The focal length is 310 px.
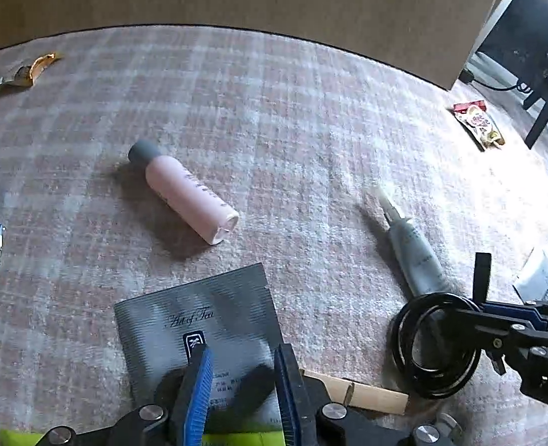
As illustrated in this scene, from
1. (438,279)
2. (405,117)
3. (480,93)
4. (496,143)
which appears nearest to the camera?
(438,279)

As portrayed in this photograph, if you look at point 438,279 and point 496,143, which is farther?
point 496,143

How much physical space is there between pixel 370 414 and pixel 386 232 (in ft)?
0.340

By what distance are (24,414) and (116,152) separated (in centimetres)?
15.7

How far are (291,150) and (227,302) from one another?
0.343 feet

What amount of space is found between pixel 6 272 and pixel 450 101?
16.06 inches

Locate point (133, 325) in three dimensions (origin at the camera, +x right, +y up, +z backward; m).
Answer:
(-0.064, -0.045, -0.125)

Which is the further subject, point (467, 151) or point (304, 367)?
point (467, 151)

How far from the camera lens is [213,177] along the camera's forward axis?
170mm

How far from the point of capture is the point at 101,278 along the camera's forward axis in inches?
5.24

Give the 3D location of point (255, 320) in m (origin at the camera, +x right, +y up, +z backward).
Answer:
(-0.008, -0.042, -0.130)

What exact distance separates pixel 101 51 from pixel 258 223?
214mm

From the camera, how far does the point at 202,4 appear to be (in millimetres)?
226

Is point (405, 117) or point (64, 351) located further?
point (405, 117)

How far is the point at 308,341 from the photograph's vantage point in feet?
0.463

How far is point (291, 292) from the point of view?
0.493ft

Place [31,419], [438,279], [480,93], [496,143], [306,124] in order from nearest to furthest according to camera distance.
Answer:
[31,419] < [438,279] < [306,124] < [496,143] < [480,93]

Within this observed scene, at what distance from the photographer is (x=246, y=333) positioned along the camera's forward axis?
126mm

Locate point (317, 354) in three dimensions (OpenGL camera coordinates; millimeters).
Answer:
(22, -62, -139)

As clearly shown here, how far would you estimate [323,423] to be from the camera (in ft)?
0.231

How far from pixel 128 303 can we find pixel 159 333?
0.86 inches

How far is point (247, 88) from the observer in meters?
0.211

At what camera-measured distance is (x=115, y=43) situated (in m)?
0.219
